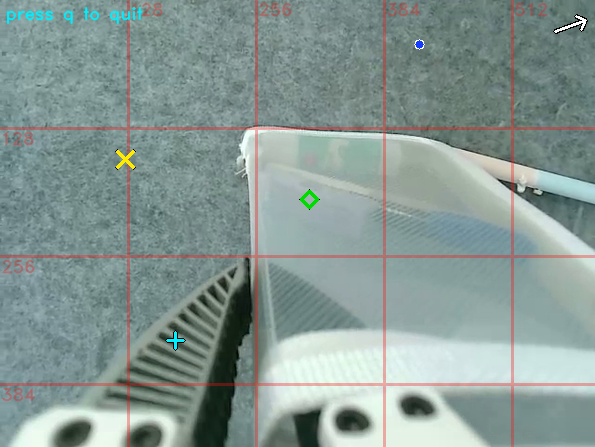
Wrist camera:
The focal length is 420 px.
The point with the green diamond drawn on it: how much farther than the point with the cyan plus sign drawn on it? 14.9 cm
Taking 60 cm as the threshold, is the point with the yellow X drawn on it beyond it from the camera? no
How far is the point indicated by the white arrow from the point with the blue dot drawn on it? 12.2 cm
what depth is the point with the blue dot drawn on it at 29.2 cm
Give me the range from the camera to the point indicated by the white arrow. 29.6 cm
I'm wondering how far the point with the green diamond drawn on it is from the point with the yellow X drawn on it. 12.4 cm
